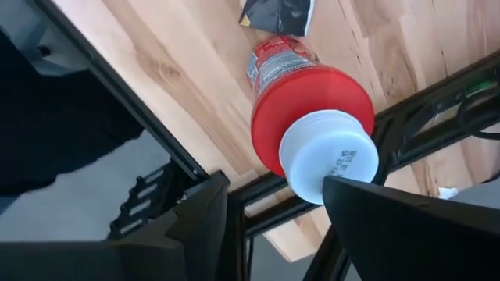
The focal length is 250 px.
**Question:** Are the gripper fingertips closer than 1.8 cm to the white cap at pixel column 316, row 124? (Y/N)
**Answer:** N

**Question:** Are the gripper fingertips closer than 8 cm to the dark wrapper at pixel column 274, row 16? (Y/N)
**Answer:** N

